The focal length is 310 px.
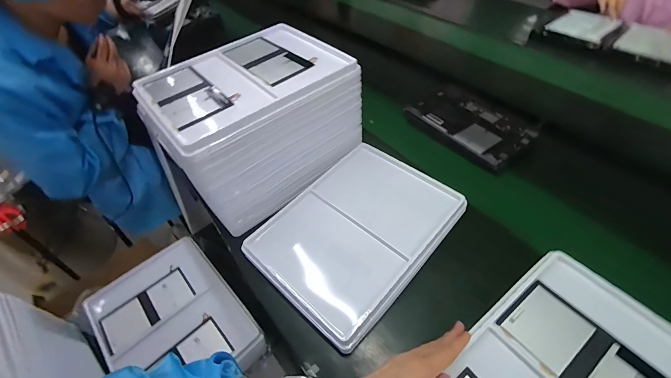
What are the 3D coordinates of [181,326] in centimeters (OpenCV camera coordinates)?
(-29.8, 26.5, 60.4)

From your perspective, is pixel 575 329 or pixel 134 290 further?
pixel 134 290

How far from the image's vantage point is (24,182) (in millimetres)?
958

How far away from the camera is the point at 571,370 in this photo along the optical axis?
35.6 centimetres

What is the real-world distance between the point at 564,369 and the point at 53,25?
980 millimetres

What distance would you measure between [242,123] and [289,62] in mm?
175

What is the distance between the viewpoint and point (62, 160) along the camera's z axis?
2.104ft

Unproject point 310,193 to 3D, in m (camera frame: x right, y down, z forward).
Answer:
(-0.046, 0.009, 0.582)

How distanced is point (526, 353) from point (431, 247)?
0.597ft

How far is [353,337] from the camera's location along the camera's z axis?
0.423m

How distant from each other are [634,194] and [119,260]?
1.539m

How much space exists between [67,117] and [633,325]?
1.026 meters

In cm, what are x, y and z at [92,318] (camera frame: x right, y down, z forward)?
(-48.1, 25.6, 61.9)

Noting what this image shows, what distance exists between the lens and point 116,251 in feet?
3.680

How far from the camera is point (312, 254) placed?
574 mm

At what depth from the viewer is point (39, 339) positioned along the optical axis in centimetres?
48.8

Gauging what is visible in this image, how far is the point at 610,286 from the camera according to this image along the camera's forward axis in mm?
411

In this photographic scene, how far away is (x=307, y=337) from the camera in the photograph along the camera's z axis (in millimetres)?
447

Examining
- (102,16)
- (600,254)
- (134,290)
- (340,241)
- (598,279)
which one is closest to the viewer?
(598,279)

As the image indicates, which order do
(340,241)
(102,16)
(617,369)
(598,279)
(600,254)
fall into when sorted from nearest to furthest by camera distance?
(617,369), (598,279), (340,241), (600,254), (102,16)

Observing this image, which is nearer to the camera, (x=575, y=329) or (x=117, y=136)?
(x=575, y=329)

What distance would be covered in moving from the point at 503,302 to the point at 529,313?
3.1 centimetres

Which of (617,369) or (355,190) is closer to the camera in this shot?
(617,369)
